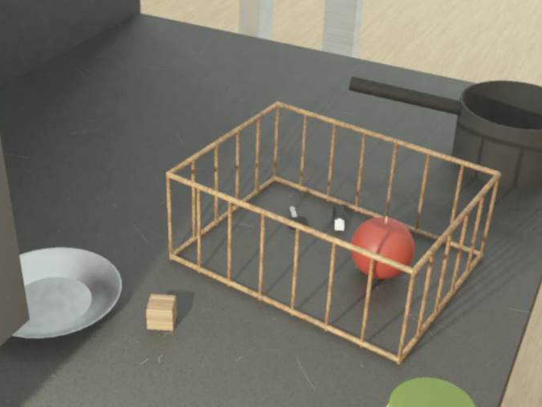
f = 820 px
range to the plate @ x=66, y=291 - 96.2 cm
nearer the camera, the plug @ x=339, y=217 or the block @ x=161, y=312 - the block
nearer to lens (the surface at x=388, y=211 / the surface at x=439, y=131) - the surface at x=388, y=211
